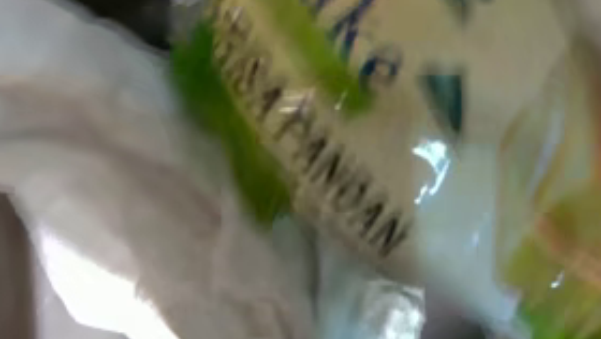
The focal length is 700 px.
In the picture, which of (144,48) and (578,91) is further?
(144,48)

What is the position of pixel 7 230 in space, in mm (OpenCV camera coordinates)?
(-45, 9, 107)

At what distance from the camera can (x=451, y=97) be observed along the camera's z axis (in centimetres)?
6.3

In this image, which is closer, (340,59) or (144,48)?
(340,59)

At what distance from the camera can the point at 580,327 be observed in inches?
2.89

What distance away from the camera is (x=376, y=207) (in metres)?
0.066

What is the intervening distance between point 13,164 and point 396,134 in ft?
0.168

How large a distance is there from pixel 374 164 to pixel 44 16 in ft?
0.163

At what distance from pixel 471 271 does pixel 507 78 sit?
0.019m

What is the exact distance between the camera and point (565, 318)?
0.073 m

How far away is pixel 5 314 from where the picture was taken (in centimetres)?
11.3

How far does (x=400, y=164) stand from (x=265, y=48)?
0.054 ft

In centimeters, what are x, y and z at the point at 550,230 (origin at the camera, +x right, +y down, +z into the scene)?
(2.5, 0.6, 6.9)

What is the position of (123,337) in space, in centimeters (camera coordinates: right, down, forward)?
(-3.1, 3.0, 12.1)

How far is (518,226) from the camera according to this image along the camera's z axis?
0.068 m

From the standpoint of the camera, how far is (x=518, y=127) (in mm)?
65

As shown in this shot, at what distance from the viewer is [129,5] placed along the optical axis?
100 mm

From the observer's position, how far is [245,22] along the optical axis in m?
0.065
